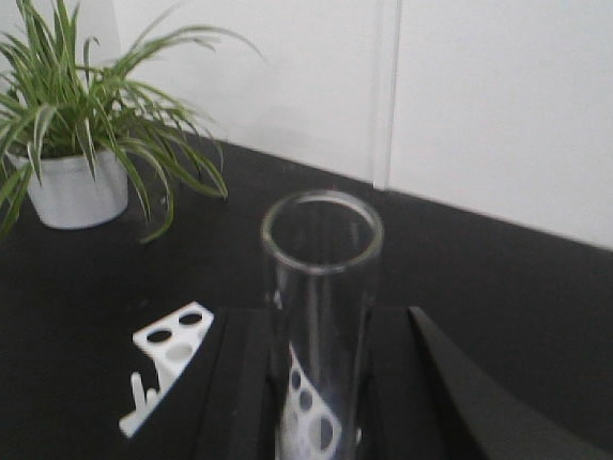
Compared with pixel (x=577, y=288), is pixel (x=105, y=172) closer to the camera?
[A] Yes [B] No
B
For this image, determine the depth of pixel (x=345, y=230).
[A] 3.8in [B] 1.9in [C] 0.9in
A
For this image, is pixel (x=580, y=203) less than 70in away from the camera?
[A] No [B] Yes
B
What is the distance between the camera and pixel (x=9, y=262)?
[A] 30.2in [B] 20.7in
A
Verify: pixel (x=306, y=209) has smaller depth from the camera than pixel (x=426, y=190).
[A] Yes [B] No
A
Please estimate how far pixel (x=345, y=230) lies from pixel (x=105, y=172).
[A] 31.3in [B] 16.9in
A
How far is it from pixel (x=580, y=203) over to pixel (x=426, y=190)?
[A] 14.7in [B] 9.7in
B
